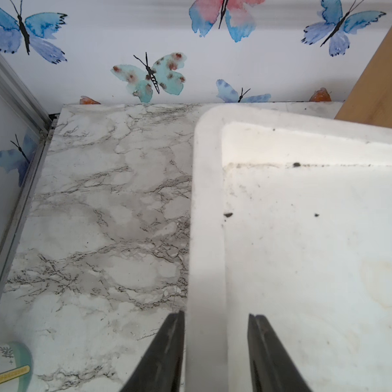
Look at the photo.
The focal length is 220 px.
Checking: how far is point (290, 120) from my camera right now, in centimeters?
12.8 centimeters or so.
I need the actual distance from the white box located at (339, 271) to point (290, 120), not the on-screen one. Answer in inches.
It's about 3.3 inches.
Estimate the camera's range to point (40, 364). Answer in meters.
Roughly 0.309 meters.
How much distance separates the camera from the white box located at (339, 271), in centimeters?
About 11.3 centimeters from the camera.
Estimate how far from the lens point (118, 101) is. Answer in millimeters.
I'd say 512 millimeters.
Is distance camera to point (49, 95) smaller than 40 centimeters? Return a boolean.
false
